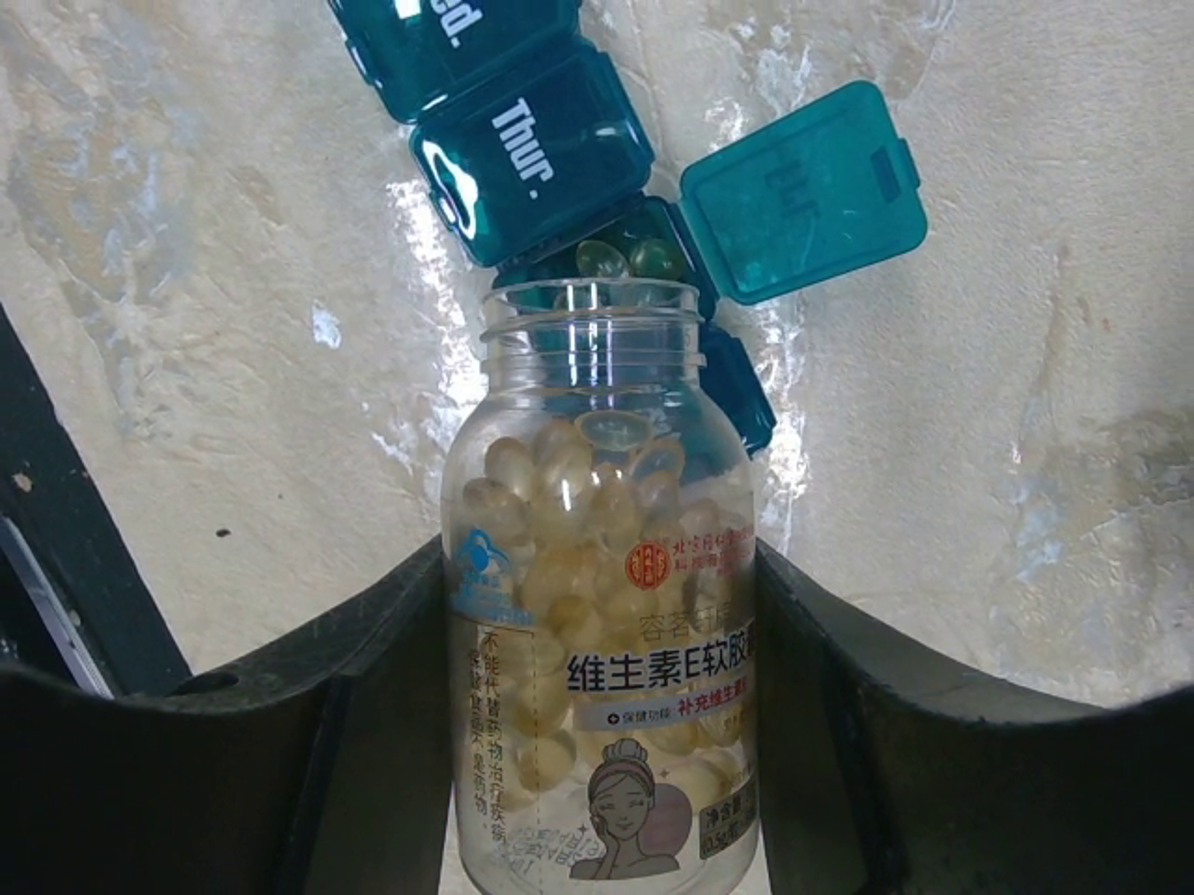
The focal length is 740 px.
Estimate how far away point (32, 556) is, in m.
0.189
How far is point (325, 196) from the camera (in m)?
0.158
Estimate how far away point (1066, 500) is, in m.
0.180
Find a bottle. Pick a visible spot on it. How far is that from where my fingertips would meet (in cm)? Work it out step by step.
Where the fingertips would meet: at (604, 547), depth ≈ 14.9 cm
Bottle: at (599, 498), depth ≈ 9.8 cm
Ahead = object depth - fingertip depth = 9.8 - 14.9 = -5.1 cm
Right of the fingertips ≈ 0.0 cm
Down from the fingertips ≈ -1.3 cm
Total distance = √(ahead² + right² + down²) = √((-5.1)² + 0.0² + (-1.3)²) = 5.3 cm
